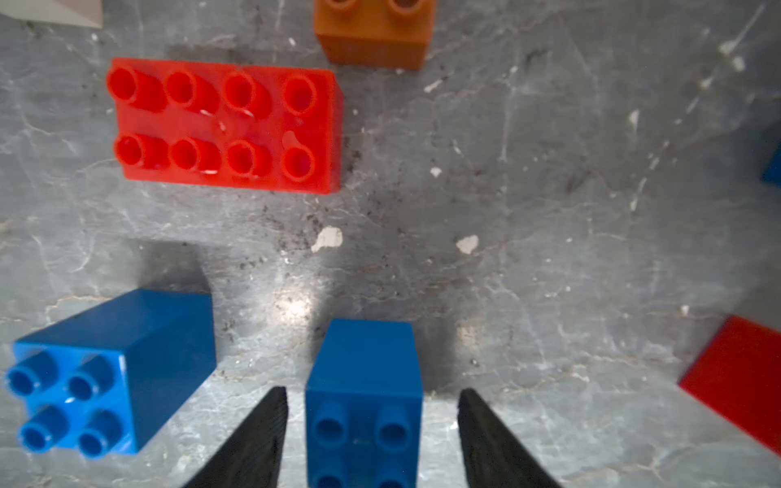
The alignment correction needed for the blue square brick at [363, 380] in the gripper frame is 0.4cm to the left and 2.3cm up.
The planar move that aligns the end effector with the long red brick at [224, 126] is 4.7cm to the left and 8.0cm up.
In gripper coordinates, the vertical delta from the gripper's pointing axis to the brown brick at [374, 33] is 10.2cm up.
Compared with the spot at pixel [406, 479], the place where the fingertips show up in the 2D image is higher.
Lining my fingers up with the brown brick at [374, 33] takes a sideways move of 0.1cm to the left.
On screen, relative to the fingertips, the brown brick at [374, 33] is higher.
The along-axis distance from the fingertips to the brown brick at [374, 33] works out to 2.5cm.
